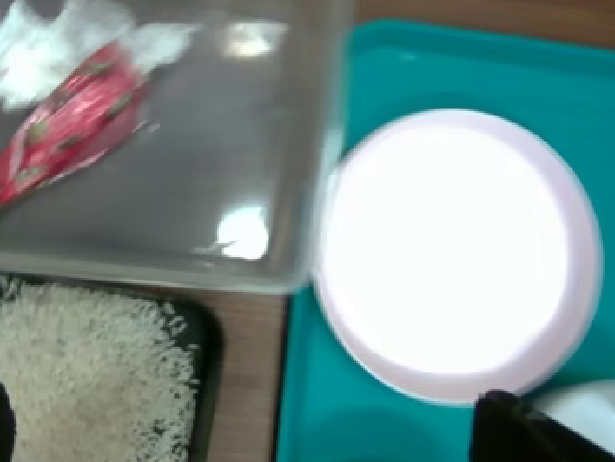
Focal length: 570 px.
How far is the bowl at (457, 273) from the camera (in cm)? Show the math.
True span ≈ 18.7 cm
Edges: (426, 400), (496, 117)
Span in the image = √((496 − 426)² + (400 − 117)²) = 292 px
Distance from the camera = focal length × true span / span in the image = 570 × 18.7 / 292 = 36.5 cm
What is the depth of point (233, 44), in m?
0.374
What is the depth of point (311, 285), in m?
0.371
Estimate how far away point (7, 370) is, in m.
0.351
